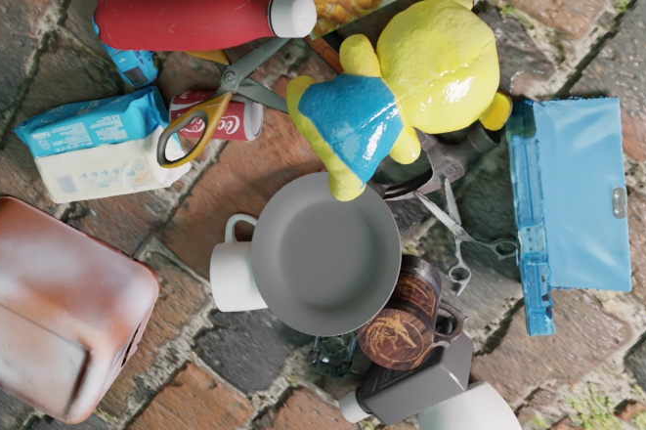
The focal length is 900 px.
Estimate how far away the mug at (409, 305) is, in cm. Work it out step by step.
Endpoints: (435, 267), (378, 365)
Real size ≈ 12.6 cm
Apparent size = sqrt((435 - 378)^2 + (365 - 267)^2) = 113 px
Distance from the camera = focal length * real size / apparent size = 900 * 12.6 / 113 = 100.4 cm
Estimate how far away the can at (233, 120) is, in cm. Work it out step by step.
Endpoints: (168, 113), (263, 116)
Real size ≈ 10.7 cm
Apparent size = sqrt((263 - 168)^2 + (116 - 113)^2) = 95 px
Distance from the camera = focal length * real size / apparent size = 900 * 10.7 / 95 = 101.4 cm
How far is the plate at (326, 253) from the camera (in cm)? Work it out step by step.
Endpoints: (325, 172), (325, 335)
Real size ≈ 17.9 cm
Apparent size = 335 - 172 = 163 px
Distance from the camera = focal length * real size / apparent size = 900 * 17.9 / 163 = 98.8 cm
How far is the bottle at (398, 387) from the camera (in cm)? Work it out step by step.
Endpoints: (339, 408), (471, 360)
Real size ≈ 16.5 cm
Apparent size = sqrt((471 - 339)^2 + (408 - 360)^2) = 140 px
Distance from the camera = focal length * real size / apparent size = 900 * 16.5 / 140 = 106.1 cm
